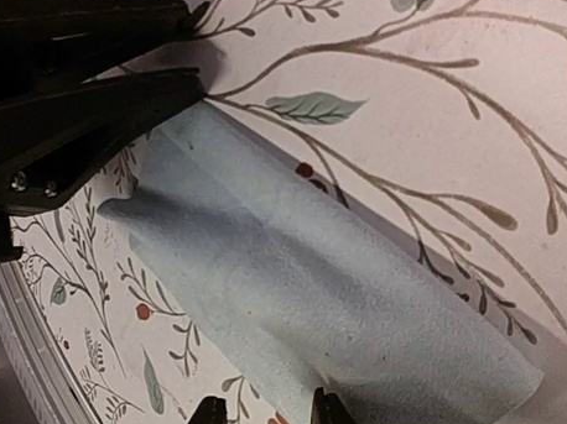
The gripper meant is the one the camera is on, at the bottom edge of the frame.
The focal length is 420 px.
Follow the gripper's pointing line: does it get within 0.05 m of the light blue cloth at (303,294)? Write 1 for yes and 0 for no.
1

